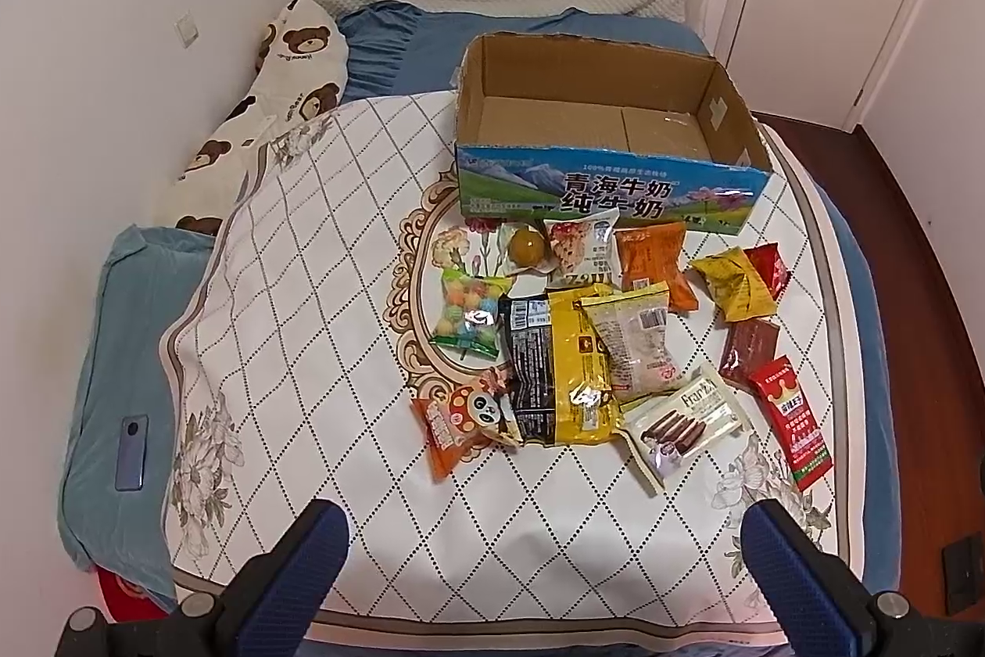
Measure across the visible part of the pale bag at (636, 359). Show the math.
Real span: about 10.7 cm
Edge pixels: (623, 293), (644, 397)
Span in pixels = sqrt((644 - 623)^2 + (397 - 293)^2) = 106 px
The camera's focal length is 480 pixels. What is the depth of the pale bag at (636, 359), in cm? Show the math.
Distance from the camera = focal length * real span / span in pixels = 480 * 10.7 / 106 = 48.5 cm
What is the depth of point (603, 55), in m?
0.540
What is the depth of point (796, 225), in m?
0.535
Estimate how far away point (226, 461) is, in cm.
42.8
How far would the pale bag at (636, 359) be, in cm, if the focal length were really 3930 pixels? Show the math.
Distance from the camera = focal length * real span / span in pixels = 3930 * 10.7 / 106 = 396.7 cm
